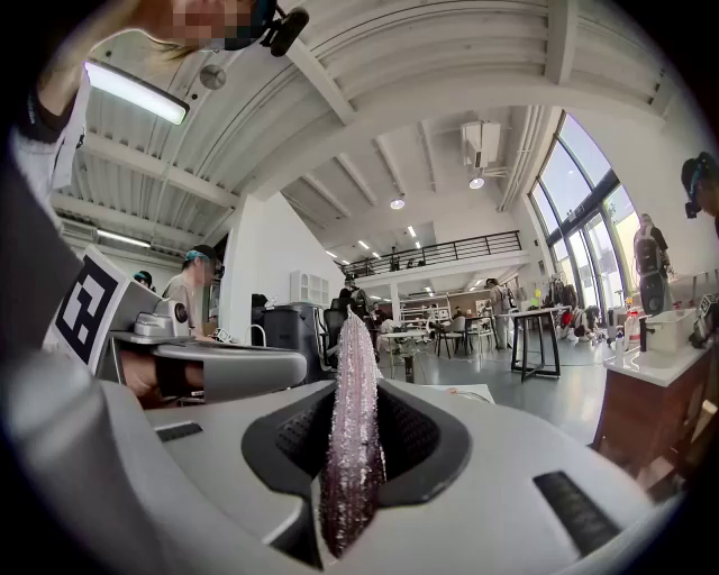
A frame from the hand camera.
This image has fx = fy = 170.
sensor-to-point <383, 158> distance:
14.4 ft
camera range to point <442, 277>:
19.0 ft
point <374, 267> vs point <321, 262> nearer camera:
point <321, 262>
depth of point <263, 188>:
5.2 ft
